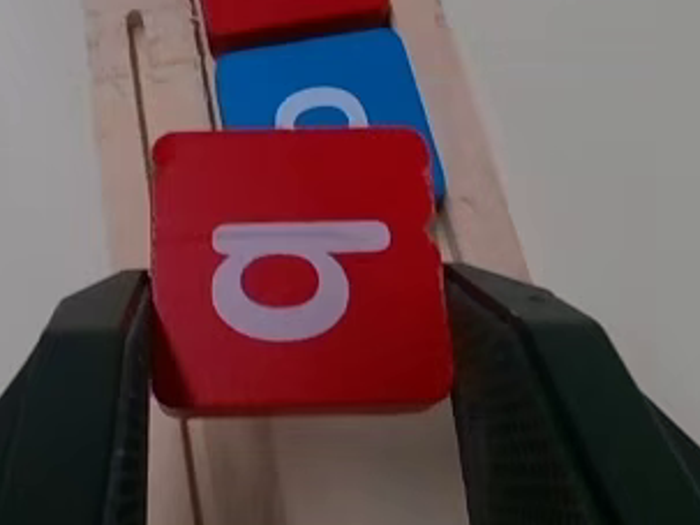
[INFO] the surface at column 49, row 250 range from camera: 141 millimeters
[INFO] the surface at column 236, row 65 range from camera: 137 millimeters
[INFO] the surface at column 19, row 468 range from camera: 64 millimeters
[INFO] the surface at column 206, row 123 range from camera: 146 millimeters
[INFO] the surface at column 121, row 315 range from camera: 83 millimeters
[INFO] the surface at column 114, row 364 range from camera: 74 millimeters
